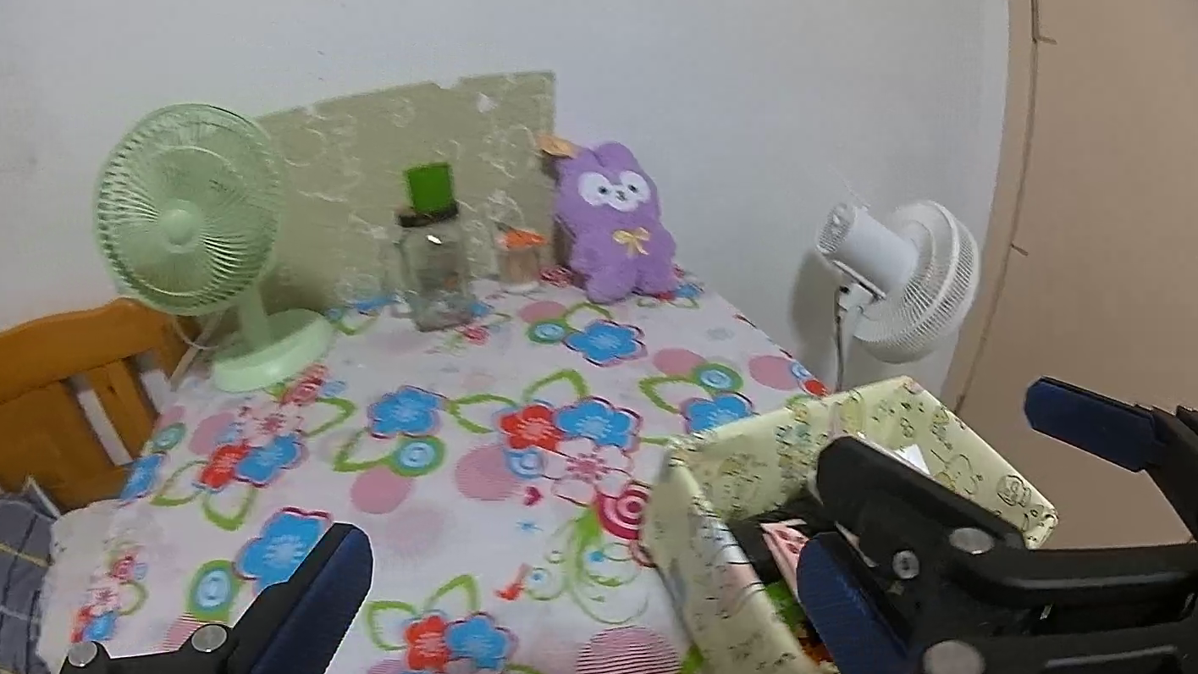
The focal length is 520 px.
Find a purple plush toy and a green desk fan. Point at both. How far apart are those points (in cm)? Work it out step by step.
Purple plush toy: at (606, 207), depth ≈ 61.3 cm
Green desk fan: at (192, 188), depth ≈ 34.6 cm
Difference in the image plane ≈ 38.0 cm
Depth difference = 61.3 − 34.6 = 26.7 cm
Total distance = √(difference in the image plane² + depth difference²) = √(38.0² + 26.7²) = 46.4 cm
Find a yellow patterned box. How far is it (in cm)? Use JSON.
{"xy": [737, 471], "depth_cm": 28.8}
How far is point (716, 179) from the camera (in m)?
0.75
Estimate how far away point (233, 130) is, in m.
0.35
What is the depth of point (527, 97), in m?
0.61
